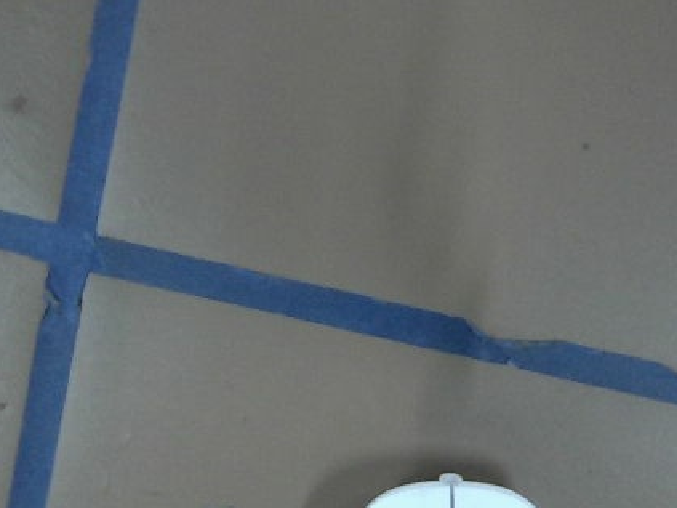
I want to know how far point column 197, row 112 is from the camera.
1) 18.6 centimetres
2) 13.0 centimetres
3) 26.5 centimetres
1) 18.6 centimetres
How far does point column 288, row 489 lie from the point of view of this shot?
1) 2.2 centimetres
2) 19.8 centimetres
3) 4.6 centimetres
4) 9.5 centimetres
2) 19.8 centimetres
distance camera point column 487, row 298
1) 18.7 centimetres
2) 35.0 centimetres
1) 18.7 centimetres
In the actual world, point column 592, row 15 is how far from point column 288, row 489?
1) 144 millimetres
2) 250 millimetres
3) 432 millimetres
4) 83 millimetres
1) 144 millimetres
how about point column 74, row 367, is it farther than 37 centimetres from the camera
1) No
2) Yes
1) No
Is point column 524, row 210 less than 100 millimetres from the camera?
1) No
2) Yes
1) No
